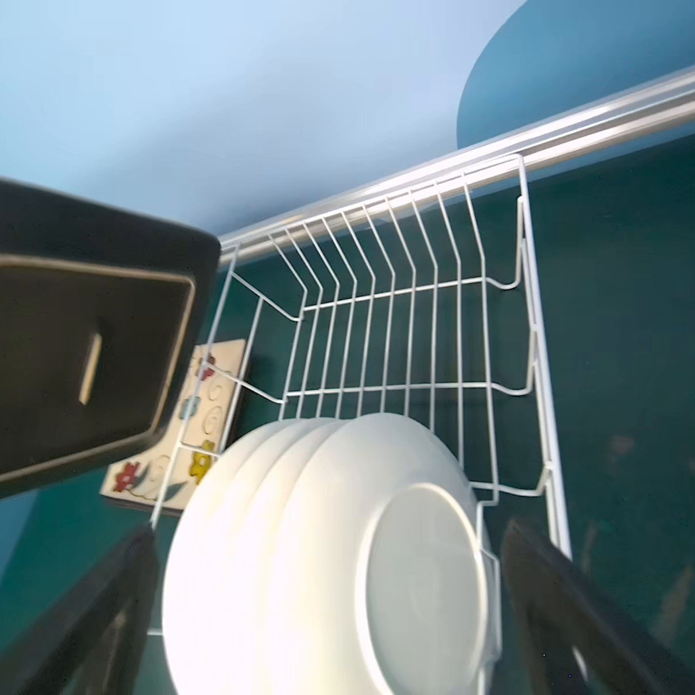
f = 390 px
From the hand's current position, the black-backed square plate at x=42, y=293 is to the left.
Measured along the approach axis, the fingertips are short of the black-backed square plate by 0.15 metres.
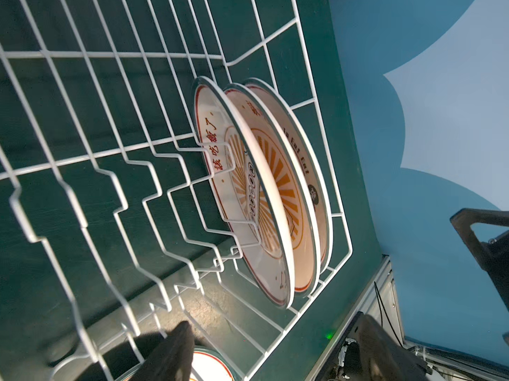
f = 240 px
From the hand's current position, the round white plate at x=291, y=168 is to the right.
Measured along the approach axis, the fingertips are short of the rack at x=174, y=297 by 0.12 metres.
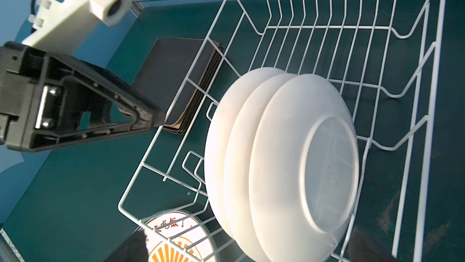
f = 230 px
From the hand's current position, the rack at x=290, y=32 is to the right.
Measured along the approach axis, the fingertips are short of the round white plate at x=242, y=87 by 0.16 metres.
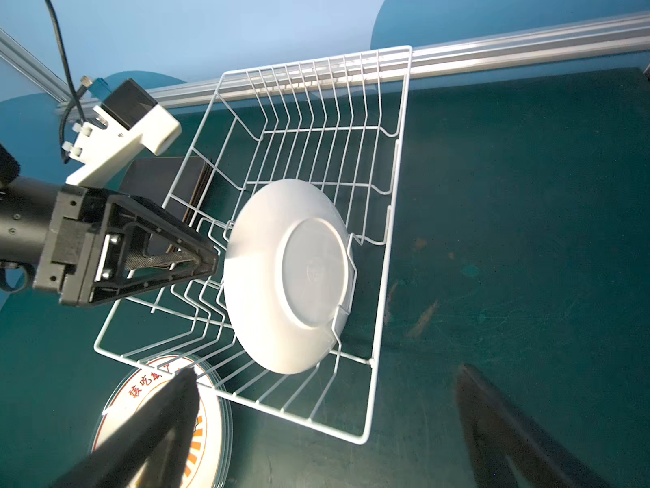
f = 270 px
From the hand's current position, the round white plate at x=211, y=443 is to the left.
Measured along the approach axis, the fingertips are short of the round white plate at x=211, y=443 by 0.13 metres.
